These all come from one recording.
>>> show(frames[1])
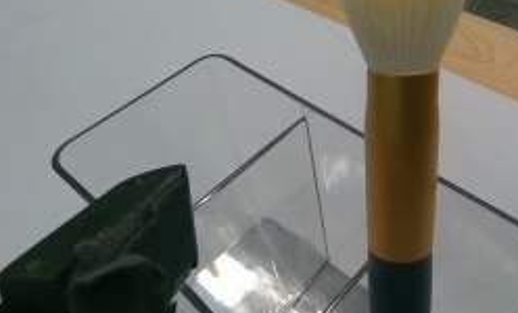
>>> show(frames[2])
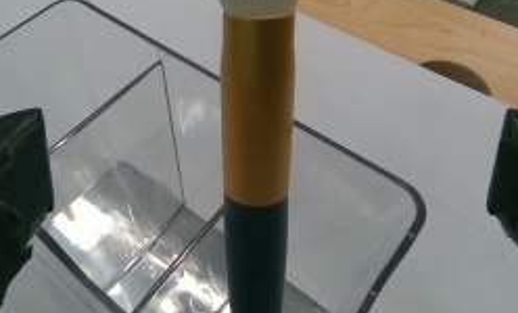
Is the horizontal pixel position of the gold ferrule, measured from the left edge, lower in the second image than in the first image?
Yes

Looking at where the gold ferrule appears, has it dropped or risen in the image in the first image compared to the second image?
Dropped

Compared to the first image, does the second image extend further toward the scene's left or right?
Right

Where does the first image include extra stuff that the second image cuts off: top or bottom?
Top

